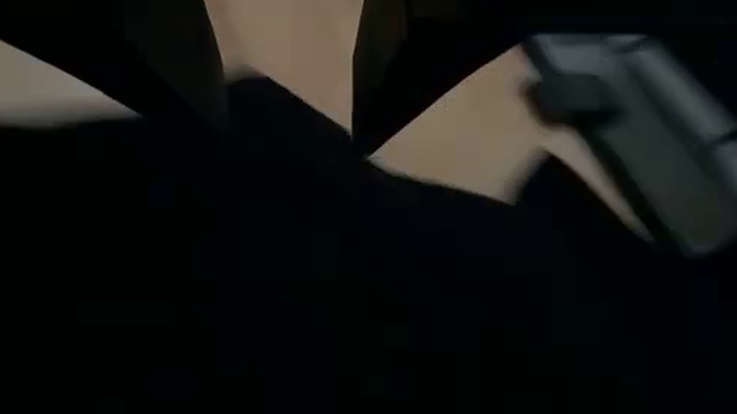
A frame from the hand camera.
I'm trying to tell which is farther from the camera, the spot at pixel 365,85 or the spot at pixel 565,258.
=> the spot at pixel 565,258
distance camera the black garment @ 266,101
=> 7.2 inches
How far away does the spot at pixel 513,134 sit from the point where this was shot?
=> 9.0 inches
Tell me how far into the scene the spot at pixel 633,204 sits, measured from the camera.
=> 9.3 inches
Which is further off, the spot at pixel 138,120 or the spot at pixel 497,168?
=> the spot at pixel 497,168
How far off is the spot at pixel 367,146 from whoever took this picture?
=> 3.9 inches
